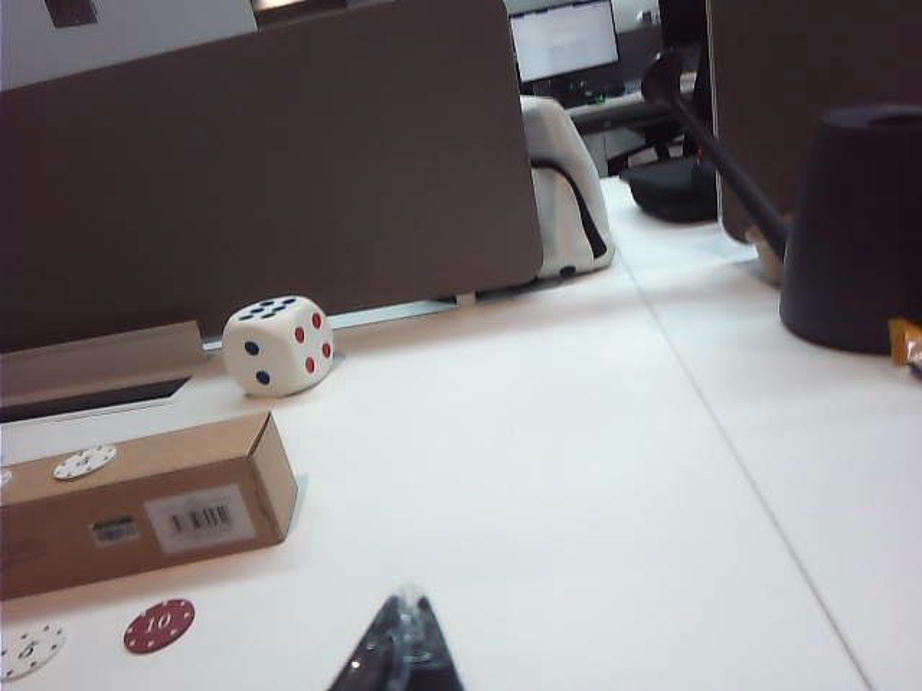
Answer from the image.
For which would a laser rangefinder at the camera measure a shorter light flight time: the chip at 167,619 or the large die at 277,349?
the chip
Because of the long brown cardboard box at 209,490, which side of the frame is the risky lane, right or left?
left
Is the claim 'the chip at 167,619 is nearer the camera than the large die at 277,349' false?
no
